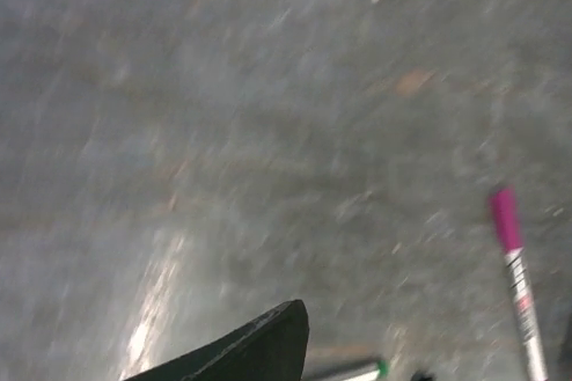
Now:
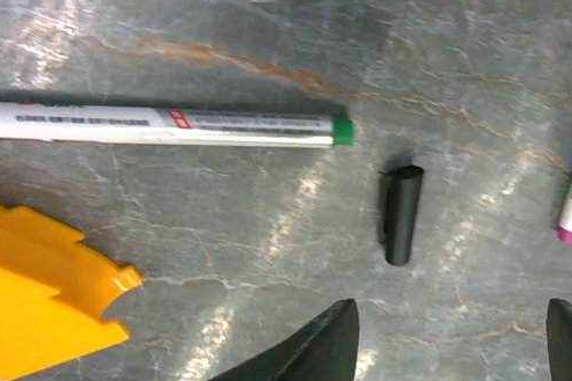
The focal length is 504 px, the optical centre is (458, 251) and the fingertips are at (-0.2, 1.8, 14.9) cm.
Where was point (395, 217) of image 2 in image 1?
out of view
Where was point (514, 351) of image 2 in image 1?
out of view
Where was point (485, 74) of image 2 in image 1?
[447, 312]
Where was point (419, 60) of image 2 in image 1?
[410, 318]
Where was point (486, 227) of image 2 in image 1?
out of view
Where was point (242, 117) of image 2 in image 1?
[329, 378]
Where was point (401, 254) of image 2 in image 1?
out of view
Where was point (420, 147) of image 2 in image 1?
[428, 363]
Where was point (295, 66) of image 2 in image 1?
[350, 343]
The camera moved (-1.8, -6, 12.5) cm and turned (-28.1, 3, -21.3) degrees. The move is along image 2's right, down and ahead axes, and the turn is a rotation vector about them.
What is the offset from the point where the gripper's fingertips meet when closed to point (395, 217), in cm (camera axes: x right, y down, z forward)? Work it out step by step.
Match in image 1: out of view, so can't triangulate
Depth ≈ 19.3 cm
Right of the camera = (x − centre x) × depth ÷ focal length = (395 − 458) × 19.3 ÷ 504 = -2.4 cm
Down from the camera = (y − centre y) × depth ÷ focal length = (217 − 251) × 19.3 ÷ 504 = -1.3 cm
Offset = (right, down, depth) − fingertips = (-2.4, -1.3, 19.3) − (-0.2, 1.8, 14.9) = (-2.2, -3.1, 4.4) cm
Would closing now pinch that exact spot? no
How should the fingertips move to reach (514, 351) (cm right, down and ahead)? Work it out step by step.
Match in image 1: out of view, so can't triangulate
Depth ≈ 28.0 cm
Right of the camera = (x − centre x) × depth ÷ focal length = (514 − 458) × 28.0 ÷ 504 = 3.1 cm
Down from the camera = (y − centre y) × depth ÷ focal length = (351 − 251) × 28.0 ÷ 504 = 5.6 cm
Offset = (right, down, depth) − fingertips = (3.1, 5.6, 28.0) − (-0.2, 1.8, 14.9) = (3.3, 3.8, 13.1) cm
Would closing now pinch that exact spot? no
